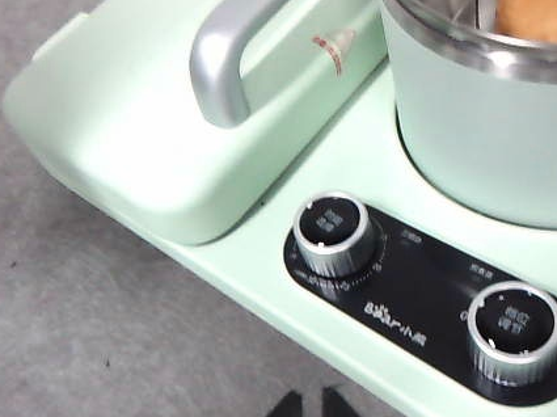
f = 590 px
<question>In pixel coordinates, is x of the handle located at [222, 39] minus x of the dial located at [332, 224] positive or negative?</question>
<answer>Negative</answer>
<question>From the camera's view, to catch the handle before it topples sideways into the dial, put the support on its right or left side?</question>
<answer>Right</answer>
